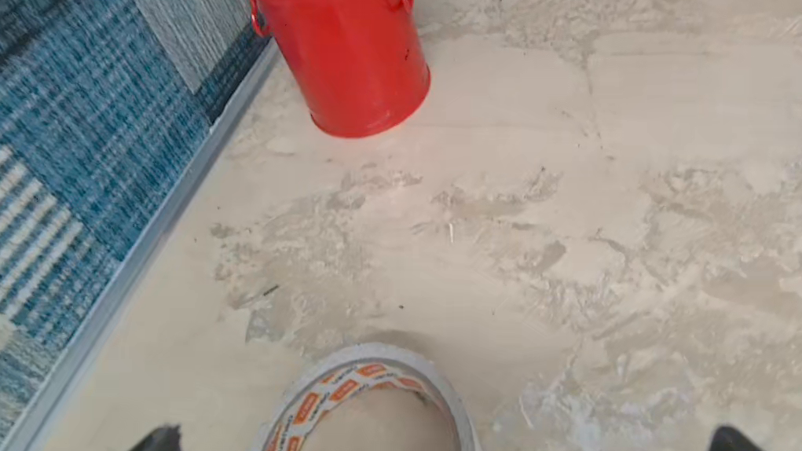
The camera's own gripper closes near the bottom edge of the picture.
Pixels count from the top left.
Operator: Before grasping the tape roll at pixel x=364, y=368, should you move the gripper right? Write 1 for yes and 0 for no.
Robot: 0
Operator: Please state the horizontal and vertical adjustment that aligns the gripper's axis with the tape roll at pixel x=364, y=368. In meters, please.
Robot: 0.035 meters to the left, 0.090 meters down.
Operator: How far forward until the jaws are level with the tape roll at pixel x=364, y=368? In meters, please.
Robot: 0.098 meters.
